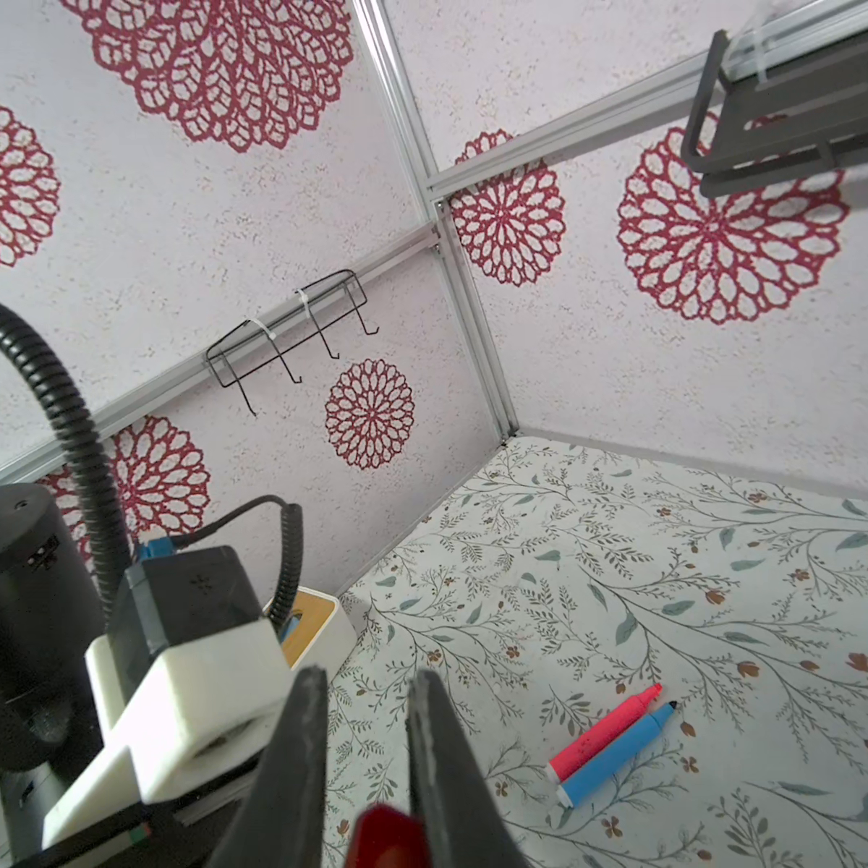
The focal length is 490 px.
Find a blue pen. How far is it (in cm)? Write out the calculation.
Position in the image: (573, 790)
Edge pixels: (561, 802), (676, 702)
Span in pixels = √((676 − 561)² + (802 − 702)²) = 152 px
Actual span ≈ 12.4 cm
Distance from the camera = focal length × actual span / span in pixels = 490 × 12.4 / 152 = 40.0 cm
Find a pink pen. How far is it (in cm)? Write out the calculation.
Position in the image: (631, 709)
Edge pixels: (549, 777), (660, 685)
Span in pixels = √((660 − 549)² + (777 − 685)²) = 144 px
Actual span ≈ 12.2 cm
Distance from the camera = focal length × actual span / span in pixels = 490 × 12.2 / 144 = 41.5 cm
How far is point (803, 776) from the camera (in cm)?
34.1
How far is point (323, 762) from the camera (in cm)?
7.0
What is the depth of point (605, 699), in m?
0.44
